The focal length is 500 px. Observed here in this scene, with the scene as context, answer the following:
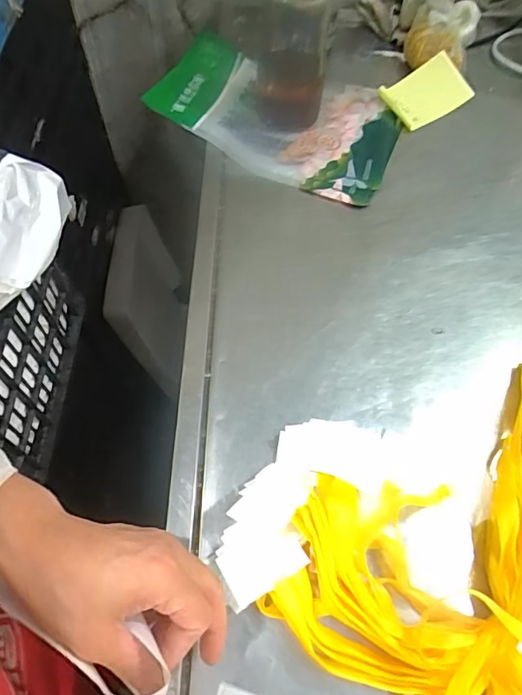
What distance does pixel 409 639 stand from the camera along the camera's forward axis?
1.109 feet

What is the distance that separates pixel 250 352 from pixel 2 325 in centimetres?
27.0

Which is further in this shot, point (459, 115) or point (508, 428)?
point (459, 115)

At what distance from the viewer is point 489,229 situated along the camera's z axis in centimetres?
56.1

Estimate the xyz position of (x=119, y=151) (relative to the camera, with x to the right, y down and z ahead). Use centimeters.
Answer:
(-29.6, -40.8, 103.2)

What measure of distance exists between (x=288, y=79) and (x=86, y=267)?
444mm

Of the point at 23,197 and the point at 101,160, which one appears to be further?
the point at 101,160

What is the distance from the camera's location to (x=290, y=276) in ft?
1.705

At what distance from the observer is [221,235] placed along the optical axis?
21.46 inches

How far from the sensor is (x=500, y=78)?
70.5 cm

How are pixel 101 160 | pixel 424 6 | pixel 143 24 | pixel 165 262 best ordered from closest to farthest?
pixel 424 6 < pixel 143 24 < pixel 101 160 < pixel 165 262

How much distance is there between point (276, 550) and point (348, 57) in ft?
2.213

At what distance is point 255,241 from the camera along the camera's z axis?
543 millimetres

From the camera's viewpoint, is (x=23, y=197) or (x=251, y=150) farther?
(x=251, y=150)

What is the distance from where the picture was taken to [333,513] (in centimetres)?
38.1

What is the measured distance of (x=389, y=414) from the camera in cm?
44.8

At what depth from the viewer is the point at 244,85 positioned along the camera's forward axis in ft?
2.230

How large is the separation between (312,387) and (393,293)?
14.0 cm

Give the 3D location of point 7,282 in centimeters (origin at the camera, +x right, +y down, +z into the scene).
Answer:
(-23.5, -6.0, 46.0)

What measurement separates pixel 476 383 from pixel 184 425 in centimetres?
27.3

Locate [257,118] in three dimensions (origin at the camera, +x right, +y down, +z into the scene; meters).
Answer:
(-0.005, -0.292, 0.630)

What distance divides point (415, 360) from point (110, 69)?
746 millimetres

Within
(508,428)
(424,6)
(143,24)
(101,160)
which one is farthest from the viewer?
(101,160)
